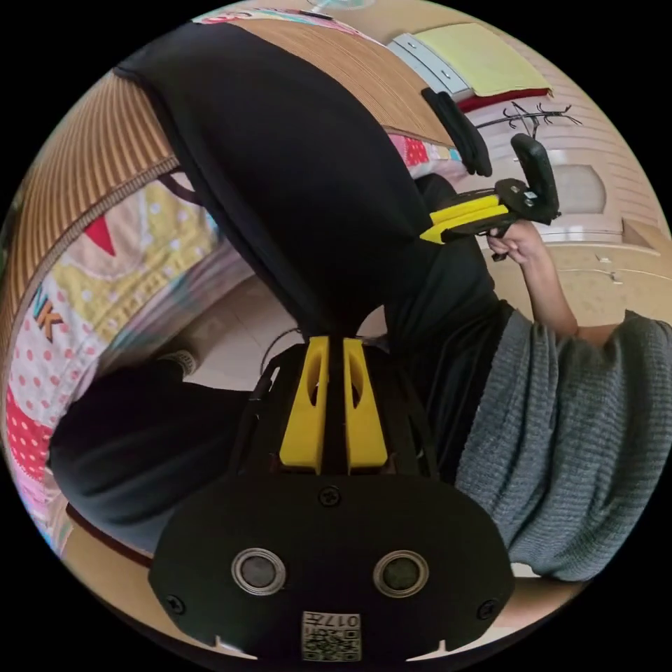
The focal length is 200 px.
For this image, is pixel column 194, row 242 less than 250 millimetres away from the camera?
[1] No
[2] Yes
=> 2
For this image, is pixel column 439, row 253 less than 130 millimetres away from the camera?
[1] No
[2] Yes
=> 1
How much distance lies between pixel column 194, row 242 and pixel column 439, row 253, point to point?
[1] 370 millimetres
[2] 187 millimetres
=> 1
